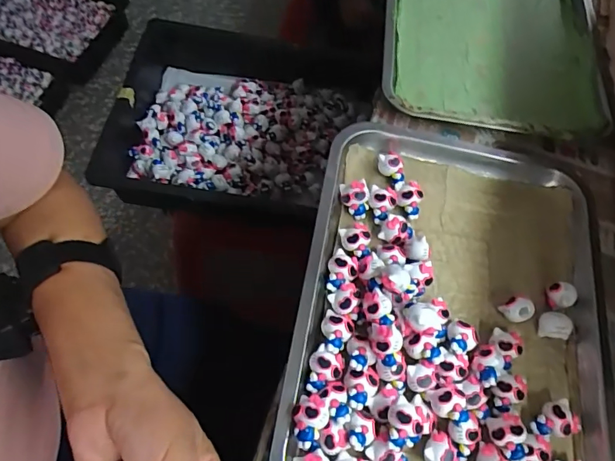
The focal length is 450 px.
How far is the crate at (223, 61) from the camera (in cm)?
71.9
